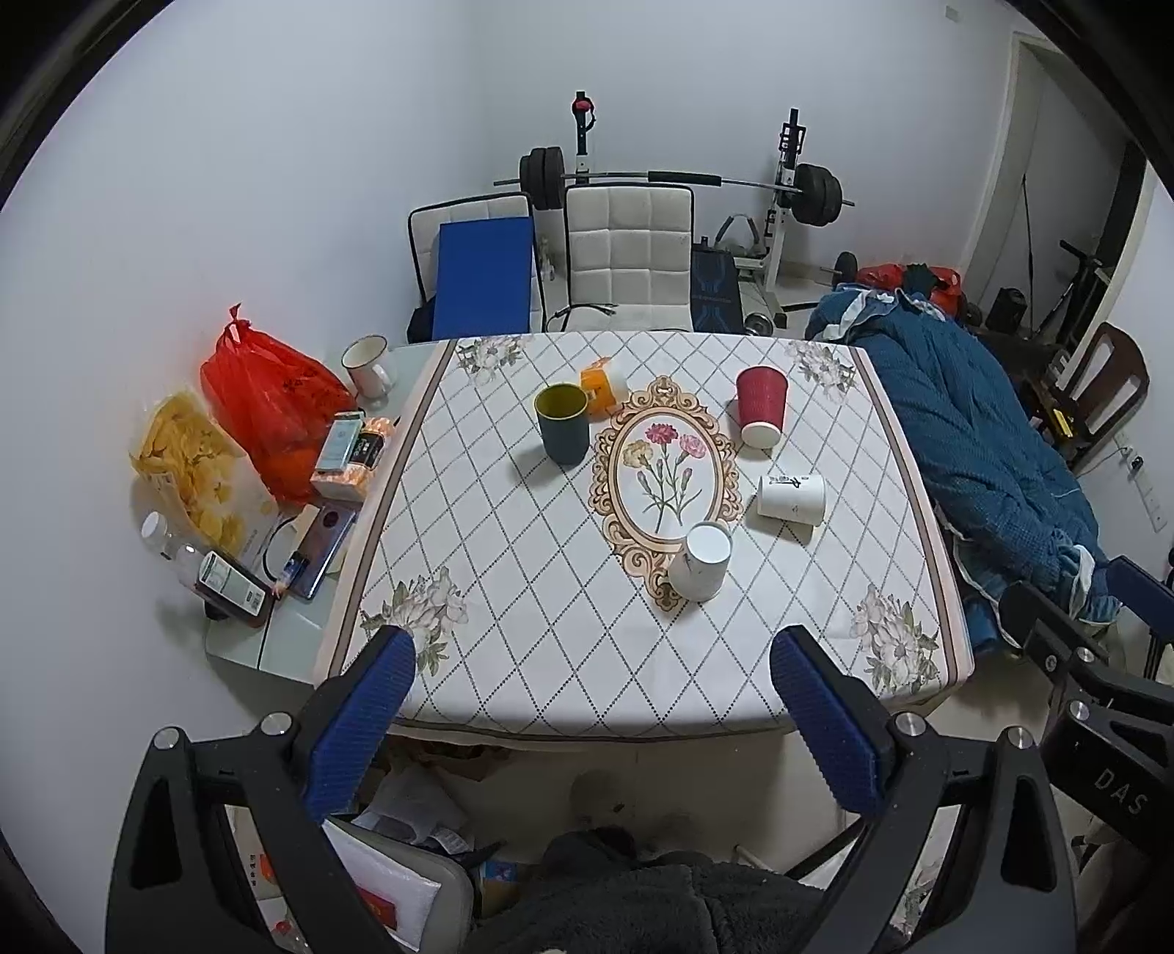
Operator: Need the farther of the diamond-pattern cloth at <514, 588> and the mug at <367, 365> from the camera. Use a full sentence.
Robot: When the diamond-pattern cloth at <514, 588> and the mug at <367, 365> are compared by camera distance, the farther is the mug.
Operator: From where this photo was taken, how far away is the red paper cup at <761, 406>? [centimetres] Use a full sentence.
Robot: The camera is separated from the red paper cup at <761, 406> by 62.9 cm.
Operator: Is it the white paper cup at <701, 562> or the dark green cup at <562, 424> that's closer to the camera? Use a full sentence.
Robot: Out of the white paper cup at <701, 562> and the dark green cup at <562, 424>, closest to the camera is the white paper cup.
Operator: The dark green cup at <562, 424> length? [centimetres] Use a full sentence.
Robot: In real life, the dark green cup at <562, 424> is about 12.6 cm long.
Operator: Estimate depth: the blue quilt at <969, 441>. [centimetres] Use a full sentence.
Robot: From where the picture was taken, the blue quilt at <969, 441> is about 106.4 cm away.
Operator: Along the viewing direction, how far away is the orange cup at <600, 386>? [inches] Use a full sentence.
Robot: The orange cup at <600, 386> appears at a camera distance of 26.3 in.
